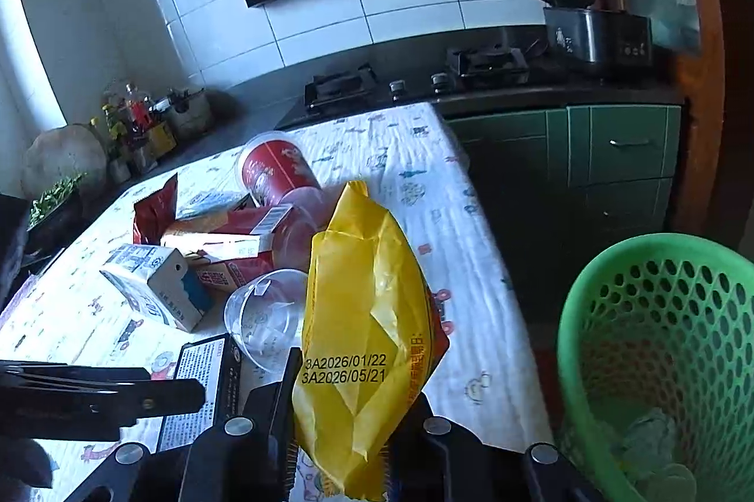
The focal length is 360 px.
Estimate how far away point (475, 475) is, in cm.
6.1
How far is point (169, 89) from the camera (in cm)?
121.4
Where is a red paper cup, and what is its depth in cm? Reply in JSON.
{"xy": [273, 168], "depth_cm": 35.0}
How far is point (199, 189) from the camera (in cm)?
59.7
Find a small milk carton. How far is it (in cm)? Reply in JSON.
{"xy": [156, 279], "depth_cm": 25.7}
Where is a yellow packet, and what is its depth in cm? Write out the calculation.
Location: (374, 340)
Edge pixels: (302, 332), (445, 351)
Size in the image = sqrt((445 - 302)**2 + (351 - 332)**2) = 144 px
Real size ~ 3.9 cm
Distance = focal length * real size / size in the image = 360 * 3.9 / 144 = 9.8 cm
